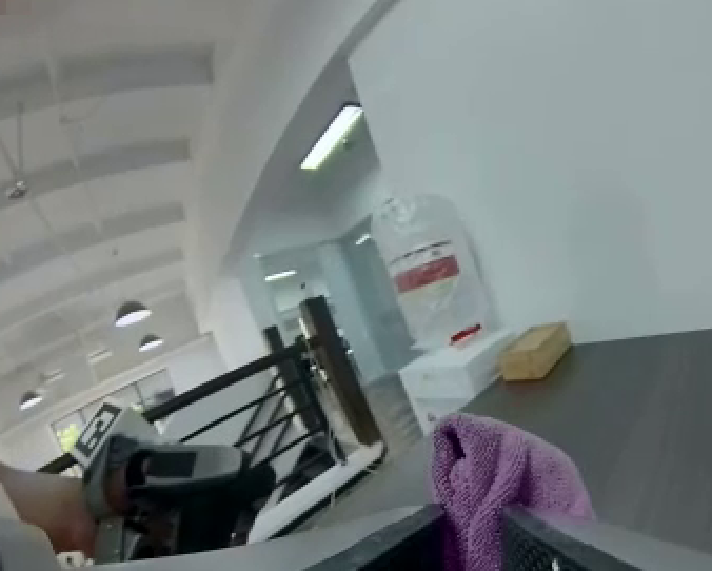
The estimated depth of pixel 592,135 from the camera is 23.9 in.
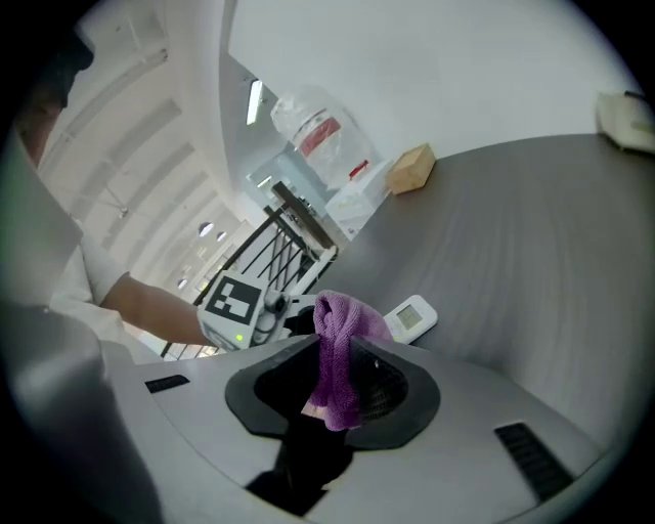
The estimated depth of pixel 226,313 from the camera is 5.2 in.
